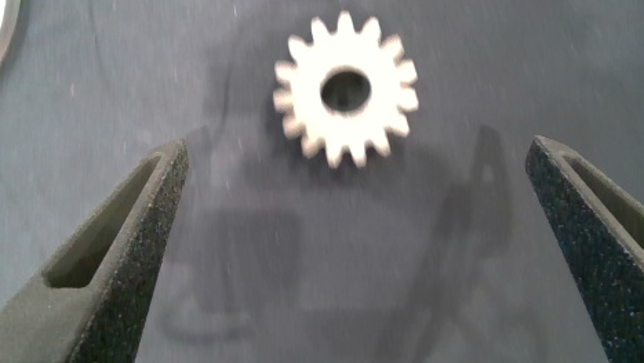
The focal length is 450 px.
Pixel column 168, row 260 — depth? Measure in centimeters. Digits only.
16.8

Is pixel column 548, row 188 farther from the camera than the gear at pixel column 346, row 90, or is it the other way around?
gear at pixel column 346, row 90

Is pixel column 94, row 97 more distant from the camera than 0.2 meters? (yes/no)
no

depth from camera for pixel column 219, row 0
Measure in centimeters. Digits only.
14.3

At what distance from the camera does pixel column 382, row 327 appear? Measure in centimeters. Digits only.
18.0

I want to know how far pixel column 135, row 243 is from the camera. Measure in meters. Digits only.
0.088

